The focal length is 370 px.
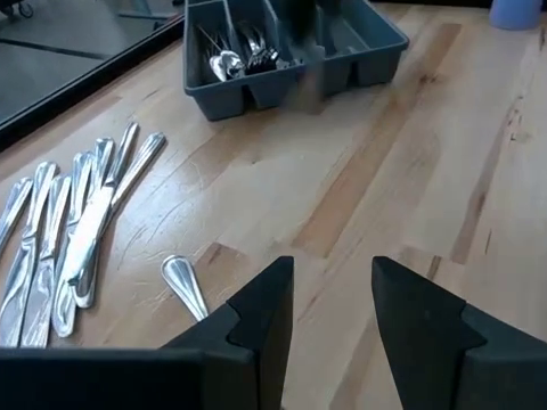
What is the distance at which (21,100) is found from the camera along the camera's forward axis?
2.492 m

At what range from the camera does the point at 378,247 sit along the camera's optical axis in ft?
0.845

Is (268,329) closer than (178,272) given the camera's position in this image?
Yes

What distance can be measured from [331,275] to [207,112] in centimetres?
23.5

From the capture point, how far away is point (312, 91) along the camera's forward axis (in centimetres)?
39.9

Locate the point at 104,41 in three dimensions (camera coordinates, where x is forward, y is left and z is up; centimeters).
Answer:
(305.5, 135.0, 131.3)

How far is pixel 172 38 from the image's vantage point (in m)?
0.588

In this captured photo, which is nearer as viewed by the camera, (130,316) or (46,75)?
(130,316)

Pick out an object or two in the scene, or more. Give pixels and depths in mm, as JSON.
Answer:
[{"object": "tray", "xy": [286, 51], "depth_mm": 477}]

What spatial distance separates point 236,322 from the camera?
0.066 meters

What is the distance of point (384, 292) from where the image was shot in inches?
3.55

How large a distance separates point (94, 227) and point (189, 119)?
0.545 feet

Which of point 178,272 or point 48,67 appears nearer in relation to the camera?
point 178,272

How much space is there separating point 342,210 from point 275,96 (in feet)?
0.556

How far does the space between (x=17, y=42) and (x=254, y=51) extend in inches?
147.17

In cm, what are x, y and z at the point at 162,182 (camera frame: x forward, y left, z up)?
(35.0, 10.2, 2.1)

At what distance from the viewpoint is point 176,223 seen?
0.310m

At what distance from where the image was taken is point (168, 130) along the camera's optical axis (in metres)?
0.413
